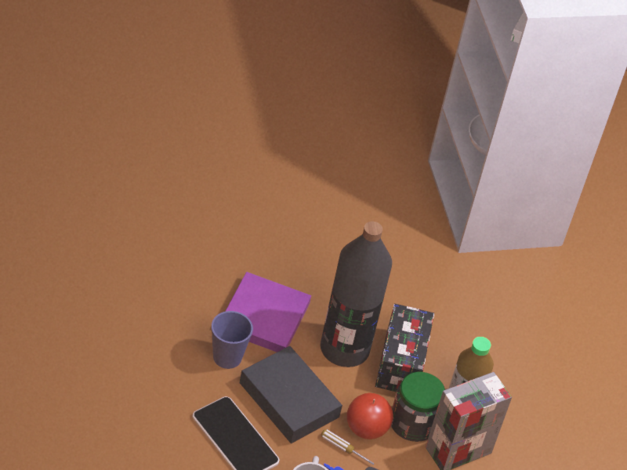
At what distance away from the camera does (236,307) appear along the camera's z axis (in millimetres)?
3070

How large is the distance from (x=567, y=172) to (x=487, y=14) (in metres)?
0.32

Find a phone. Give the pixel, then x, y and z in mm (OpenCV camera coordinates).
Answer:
(234, 436), at (-130, 332, 2904)

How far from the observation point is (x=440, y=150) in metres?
3.38

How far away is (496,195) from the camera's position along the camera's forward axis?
3154 mm

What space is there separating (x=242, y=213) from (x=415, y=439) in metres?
0.57

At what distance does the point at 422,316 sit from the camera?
3044 mm

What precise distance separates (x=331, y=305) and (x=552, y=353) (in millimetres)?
435

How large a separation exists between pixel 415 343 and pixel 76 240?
0.64 metres

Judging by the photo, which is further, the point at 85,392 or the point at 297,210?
the point at 297,210

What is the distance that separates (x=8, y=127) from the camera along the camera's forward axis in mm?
3318

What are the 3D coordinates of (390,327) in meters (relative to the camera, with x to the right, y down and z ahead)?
(0.132, 0.158, 3.019)

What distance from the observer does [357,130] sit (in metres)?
3.44

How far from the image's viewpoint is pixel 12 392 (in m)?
2.91

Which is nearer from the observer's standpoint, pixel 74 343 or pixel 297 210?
pixel 74 343

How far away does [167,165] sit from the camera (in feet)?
10.85

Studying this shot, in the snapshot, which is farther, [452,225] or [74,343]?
[452,225]

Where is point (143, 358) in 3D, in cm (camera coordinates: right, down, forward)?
(-29.0, 21.0, 299.7)
